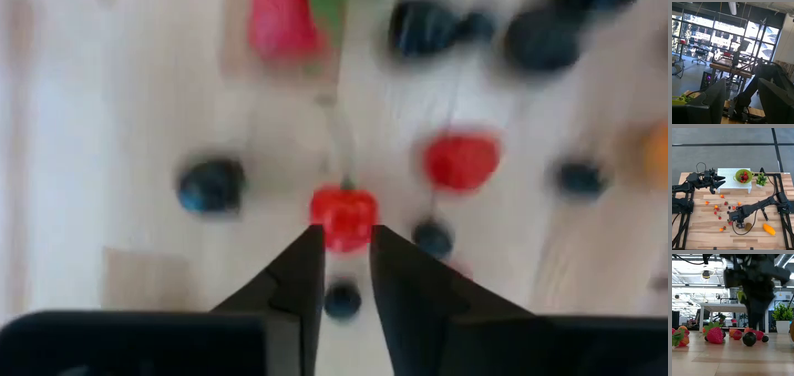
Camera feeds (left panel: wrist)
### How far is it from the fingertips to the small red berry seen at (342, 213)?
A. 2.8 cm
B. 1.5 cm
B. 1.5 cm

